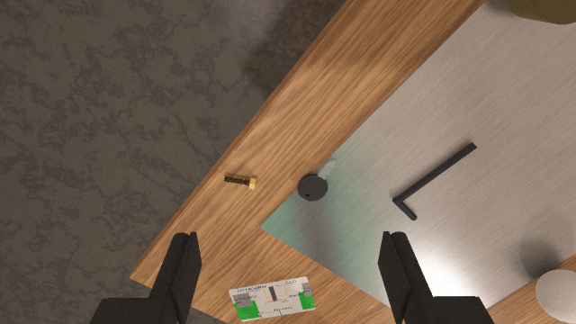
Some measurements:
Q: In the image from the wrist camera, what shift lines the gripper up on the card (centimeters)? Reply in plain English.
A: Go 1.6 cm left and 22.2 cm down.
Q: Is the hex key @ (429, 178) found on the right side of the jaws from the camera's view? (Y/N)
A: Y.
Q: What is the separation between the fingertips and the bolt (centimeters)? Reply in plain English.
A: I estimate 16.5 cm.
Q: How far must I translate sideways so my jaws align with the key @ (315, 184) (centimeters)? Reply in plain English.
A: 2.4 cm right.
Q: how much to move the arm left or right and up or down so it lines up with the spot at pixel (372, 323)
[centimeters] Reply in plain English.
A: Move the gripper 9.8 cm right and 26.9 cm down.
